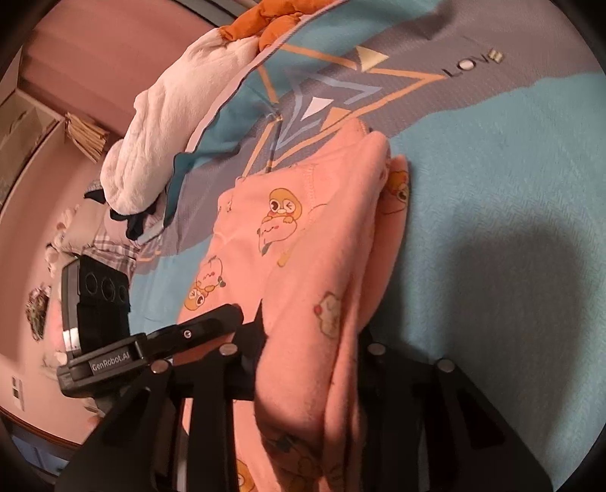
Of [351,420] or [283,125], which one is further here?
[283,125]

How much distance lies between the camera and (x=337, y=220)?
8.8cm

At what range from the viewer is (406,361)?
71 mm

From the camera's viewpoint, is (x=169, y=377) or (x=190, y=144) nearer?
(x=169, y=377)

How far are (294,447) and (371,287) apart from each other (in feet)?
0.220

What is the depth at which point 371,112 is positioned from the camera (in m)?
0.141

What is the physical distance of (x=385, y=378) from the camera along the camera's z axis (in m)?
0.065

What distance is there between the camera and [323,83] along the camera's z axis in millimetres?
200

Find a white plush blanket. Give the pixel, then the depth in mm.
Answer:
(171, 113), 303 mm

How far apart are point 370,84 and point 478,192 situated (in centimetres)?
13.7

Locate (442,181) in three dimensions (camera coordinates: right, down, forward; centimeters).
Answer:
(6.1, -3.2, 8.9)

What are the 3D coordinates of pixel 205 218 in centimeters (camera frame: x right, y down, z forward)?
(-12.7, -4.3, 27.7)

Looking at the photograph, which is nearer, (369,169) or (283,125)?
(369,169)

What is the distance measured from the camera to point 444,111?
98mm

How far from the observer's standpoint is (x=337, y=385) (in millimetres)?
67

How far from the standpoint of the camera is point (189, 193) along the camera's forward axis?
1.094ft

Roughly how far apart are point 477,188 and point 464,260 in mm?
32

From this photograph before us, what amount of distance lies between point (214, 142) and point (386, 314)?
31.4cm
